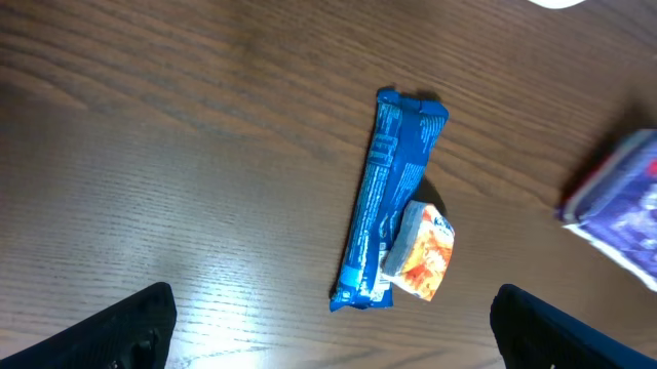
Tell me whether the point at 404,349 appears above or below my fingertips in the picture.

below

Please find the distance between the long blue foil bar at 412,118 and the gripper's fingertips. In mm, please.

208mm

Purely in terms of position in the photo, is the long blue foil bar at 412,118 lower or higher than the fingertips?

higher

